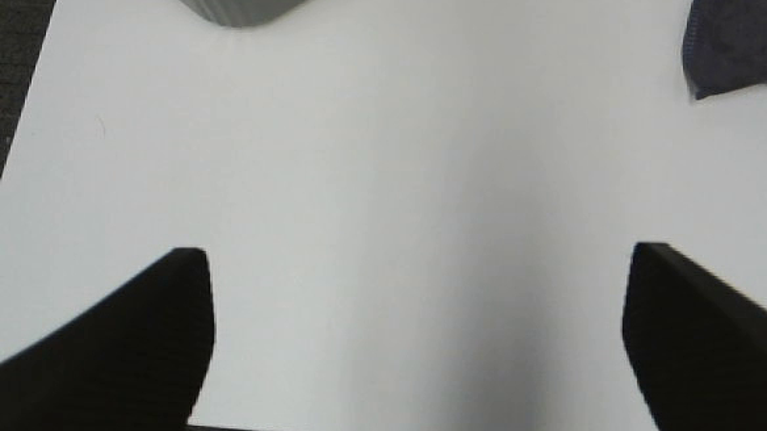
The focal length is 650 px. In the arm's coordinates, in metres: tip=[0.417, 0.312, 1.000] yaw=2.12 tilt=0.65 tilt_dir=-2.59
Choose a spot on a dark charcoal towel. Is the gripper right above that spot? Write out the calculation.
Dark charcoal towel: pixel (766, 8)
Spot straight below the gripper: (406, 304)
Offset right in the picture ≈ 0.242 m
Offset up in the picture ≈ 0.199 m
Picture right, in the arm's axes = (cos(yaw), sin(yaw)) = (cos(2.12), sin(2.12)) = (-0.522, 0.853)
Picture up, in the arm's axes = (-sin(yaw), cos(yaw)) = (-0.853, -0.522)
Move = offset right × picture right + offset up × picture up = 0.242 × (-0.522, 0.853) + 0.199 × (-0.853, -0.522) = (-0.296, 0.103) m
Target = tip + move = (0.417, 0.312) + (-0.296, 0.103) = (0.121, 0.415) m
Distance to move = √((-0.296)² + 0.103²) = 0.313 m
Lined up (within 0.02 m)? 0.313 ≥ 0.02, so no
